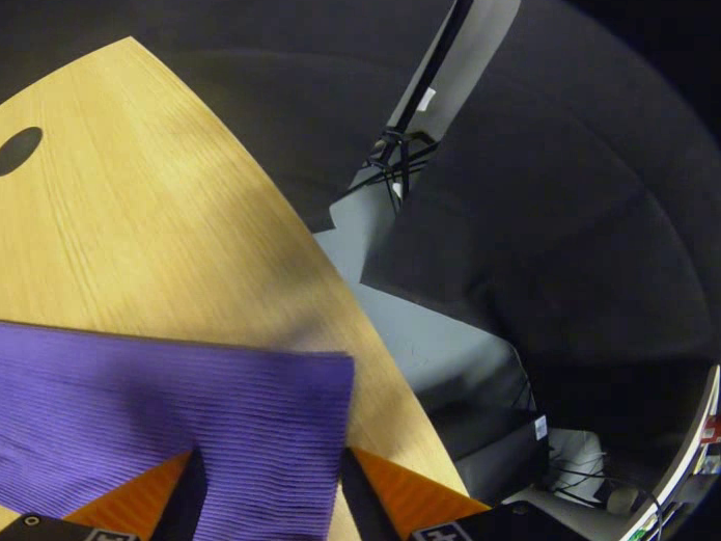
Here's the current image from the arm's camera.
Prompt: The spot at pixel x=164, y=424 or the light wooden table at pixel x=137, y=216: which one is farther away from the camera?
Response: light wooden table at pixel x=137, y=216

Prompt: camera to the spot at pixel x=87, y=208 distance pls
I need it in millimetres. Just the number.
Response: 140

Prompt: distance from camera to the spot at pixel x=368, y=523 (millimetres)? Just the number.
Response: 86

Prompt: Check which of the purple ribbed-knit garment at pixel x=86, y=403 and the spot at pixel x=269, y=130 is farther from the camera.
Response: spot at pixel x=269, y=130

